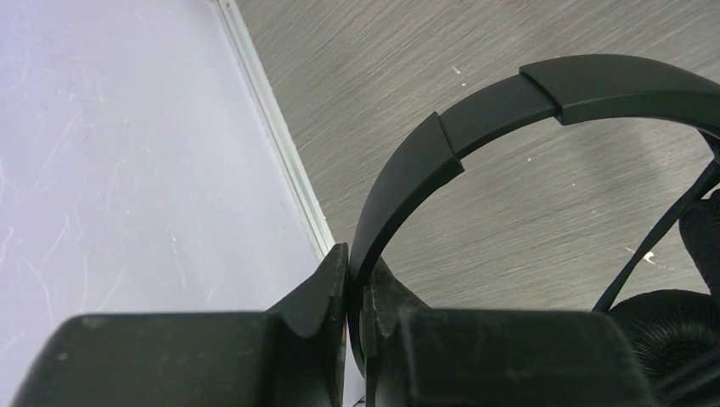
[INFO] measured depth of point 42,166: 35.6 centimetres
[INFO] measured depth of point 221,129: 55.0 centimetres
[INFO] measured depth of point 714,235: 11.0 centimetres
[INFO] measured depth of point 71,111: 39.6 centimetres
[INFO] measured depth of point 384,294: 9.0 centimetres
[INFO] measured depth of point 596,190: 32.9 centimetres
